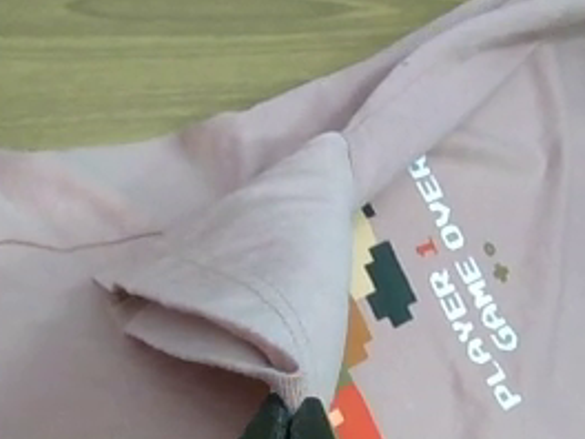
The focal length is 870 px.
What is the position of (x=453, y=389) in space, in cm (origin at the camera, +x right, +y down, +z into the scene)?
(8.1, 8.5, 42.8)

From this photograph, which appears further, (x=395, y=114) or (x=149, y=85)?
(x=395, y=114)

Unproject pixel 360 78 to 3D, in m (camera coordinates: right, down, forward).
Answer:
(0.035, -0.072, 0.459)

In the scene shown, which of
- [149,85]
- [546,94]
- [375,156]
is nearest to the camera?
[149,85]

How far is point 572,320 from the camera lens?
483 mm

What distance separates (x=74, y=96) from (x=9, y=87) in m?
0.027

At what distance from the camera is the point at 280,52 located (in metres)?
0.445

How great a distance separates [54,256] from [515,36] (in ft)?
1.045

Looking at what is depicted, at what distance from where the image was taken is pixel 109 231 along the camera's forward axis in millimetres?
360

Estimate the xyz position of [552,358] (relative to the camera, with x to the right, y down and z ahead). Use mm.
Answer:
(143, 76, 465)

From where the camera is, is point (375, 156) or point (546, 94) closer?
point (375, 156)

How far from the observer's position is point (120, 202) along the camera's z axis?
368 millimetres

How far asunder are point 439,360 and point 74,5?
239 millimetres

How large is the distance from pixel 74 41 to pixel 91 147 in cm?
5.0

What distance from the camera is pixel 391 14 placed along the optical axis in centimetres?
49.1

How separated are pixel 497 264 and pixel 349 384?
120 mm

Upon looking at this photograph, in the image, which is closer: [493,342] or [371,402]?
[371,402]

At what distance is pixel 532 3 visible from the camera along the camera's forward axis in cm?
52.6

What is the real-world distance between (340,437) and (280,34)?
20.3cm

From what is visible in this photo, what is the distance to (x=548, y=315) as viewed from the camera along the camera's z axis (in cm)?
47.4

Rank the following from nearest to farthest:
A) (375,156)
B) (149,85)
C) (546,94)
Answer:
(149,85) < (375,156) < (546,94)

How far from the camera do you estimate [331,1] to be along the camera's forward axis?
18.62 inches

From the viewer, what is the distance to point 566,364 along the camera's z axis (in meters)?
0.469
